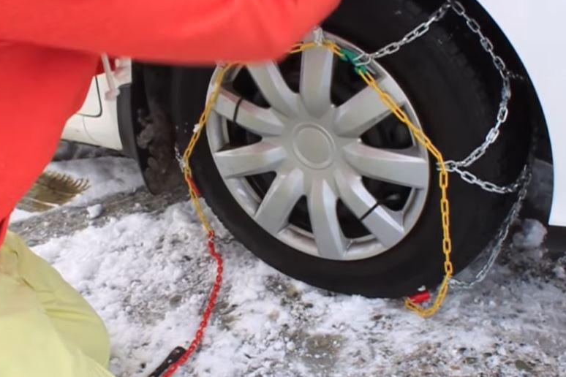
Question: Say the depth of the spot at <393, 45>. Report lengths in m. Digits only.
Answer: 1.97

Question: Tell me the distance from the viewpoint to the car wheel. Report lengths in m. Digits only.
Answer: 2.08

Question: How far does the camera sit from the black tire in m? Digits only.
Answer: 1.98

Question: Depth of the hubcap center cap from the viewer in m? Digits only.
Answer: 2.11

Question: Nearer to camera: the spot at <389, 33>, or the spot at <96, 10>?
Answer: spot at <96, 10>

